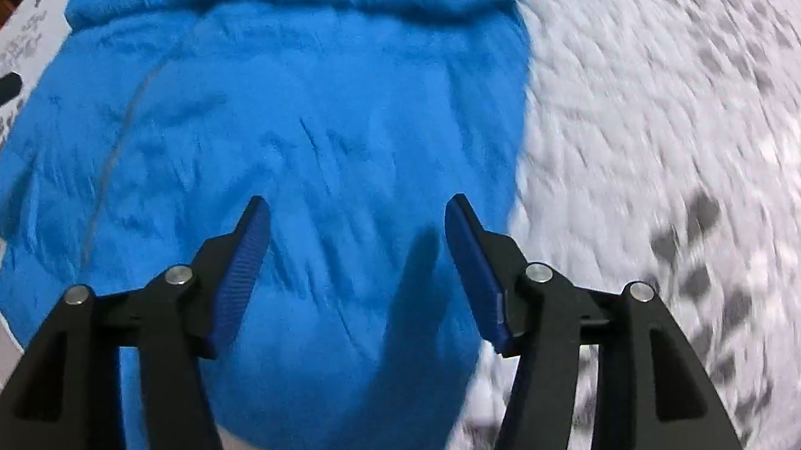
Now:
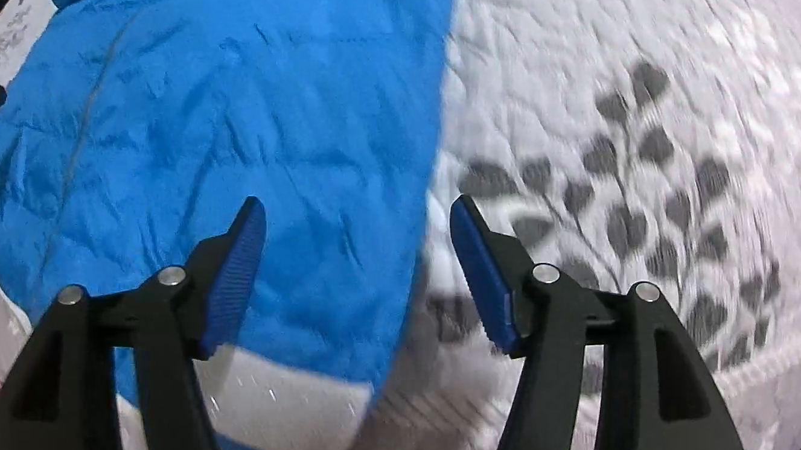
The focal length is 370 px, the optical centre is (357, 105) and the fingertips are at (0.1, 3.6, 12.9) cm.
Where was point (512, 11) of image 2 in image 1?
[582, 125]
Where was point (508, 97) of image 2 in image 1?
[570, 233]
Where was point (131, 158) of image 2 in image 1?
[157, 251]
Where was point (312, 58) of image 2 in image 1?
[368, 181]
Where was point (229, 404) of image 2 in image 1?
out of view
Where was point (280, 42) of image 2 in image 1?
[331, 152]
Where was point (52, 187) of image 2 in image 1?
[68, 252]
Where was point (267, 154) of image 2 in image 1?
[317, 289]
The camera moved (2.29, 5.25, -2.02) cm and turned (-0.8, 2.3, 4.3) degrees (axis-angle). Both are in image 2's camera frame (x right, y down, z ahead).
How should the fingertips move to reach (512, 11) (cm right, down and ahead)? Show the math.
Match in image 1: (582, 125)
Lens distortion: too large to triangulate
Estimated depth ≈ 19.1 cm
Right of the camera ≈ 8.7 cm
Down from the camera ≈ -5.3 cm
Offset = (right, down, depth) - fingertips = (8.7, -5.3, 19.1) - (0.1, 3.6, 12.9) = (8.6, -8.9, 6.2) cm
Between the fingers? no
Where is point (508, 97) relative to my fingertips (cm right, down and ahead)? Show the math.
Match in image 1: (570, 233)
Lens distortion: too large to triangulate
Estimated depth ≈ 16.6 cm
Right of the camera ≈ 7.2 cm
Down from the camera ≈ -0.4 cm
Offset = (right, down, depth) - fingertips = (7.2, -0.4, 16.6) - (0.1, 3.6, 12.9) = (7.1, -4.0, 3.7) cm
Between the fingers? no
